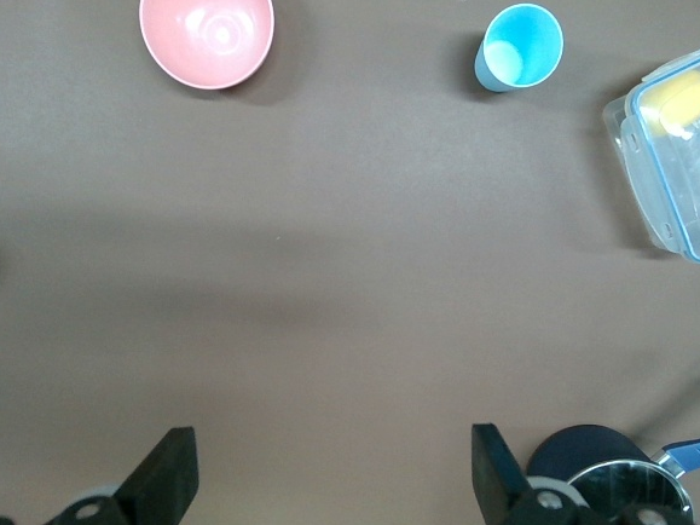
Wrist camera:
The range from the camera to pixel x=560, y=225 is 21.6 in.
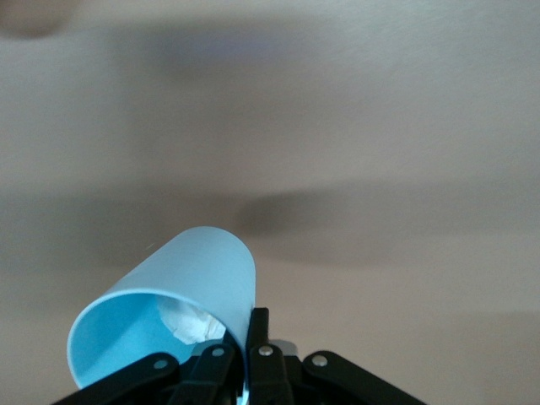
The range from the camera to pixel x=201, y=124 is 8.2 in.
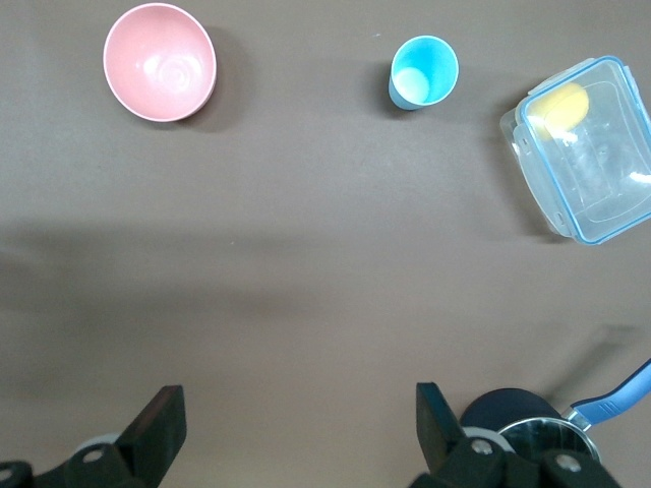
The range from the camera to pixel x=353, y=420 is 23.3 in.
